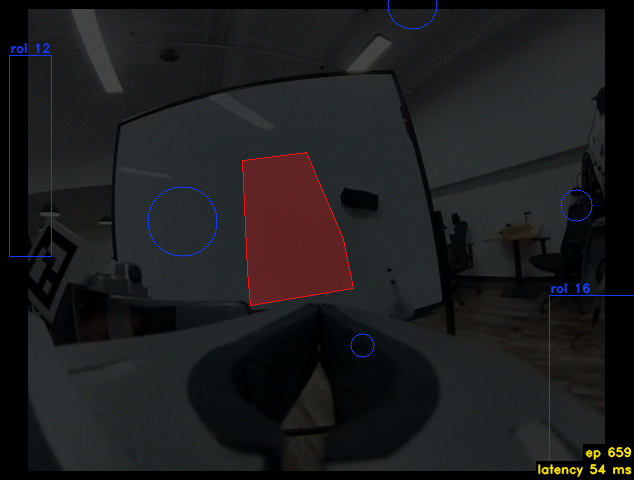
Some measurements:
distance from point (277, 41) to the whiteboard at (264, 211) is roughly 2.59 m
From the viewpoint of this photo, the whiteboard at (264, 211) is 0.63 m away.
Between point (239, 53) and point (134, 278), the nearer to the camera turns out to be point (134, 278).
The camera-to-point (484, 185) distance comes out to 2.19 m.
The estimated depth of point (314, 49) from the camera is 1.96 m.
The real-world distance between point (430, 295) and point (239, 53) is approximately 3.06 m.
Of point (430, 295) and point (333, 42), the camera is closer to point (430, 295).
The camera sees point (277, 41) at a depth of 1.77 m.
